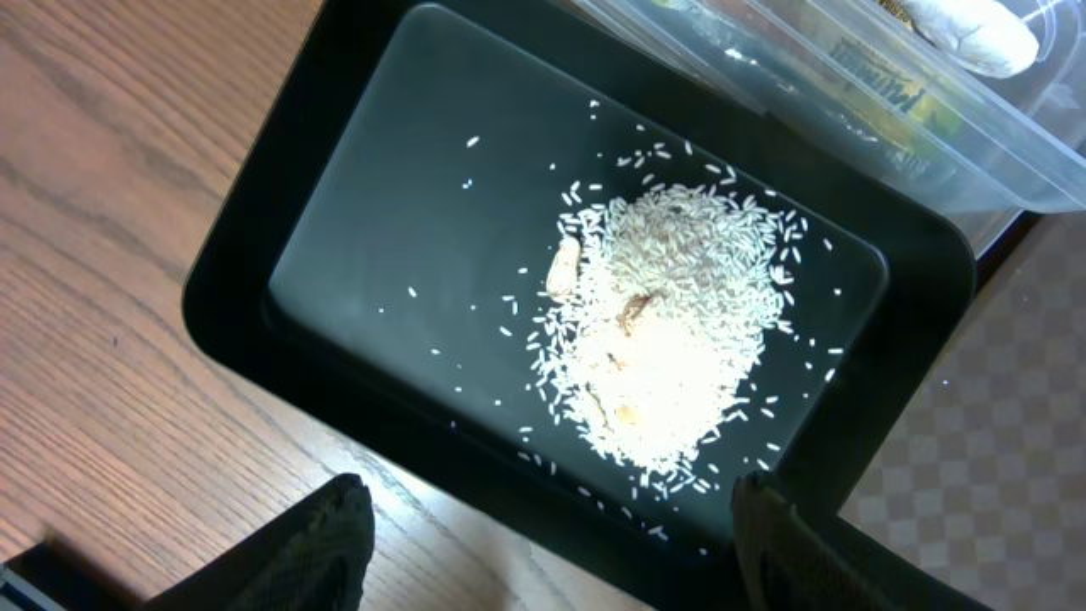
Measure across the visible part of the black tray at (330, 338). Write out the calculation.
Real span ≈ 27.1 cm
Edge pixels: (271, 116), (872, 452)
Apparent span = √((872 − 271)² + (452 − 116)²) = 689 px
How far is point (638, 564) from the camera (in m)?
0.239
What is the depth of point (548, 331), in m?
0.251
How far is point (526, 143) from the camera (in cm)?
24.7
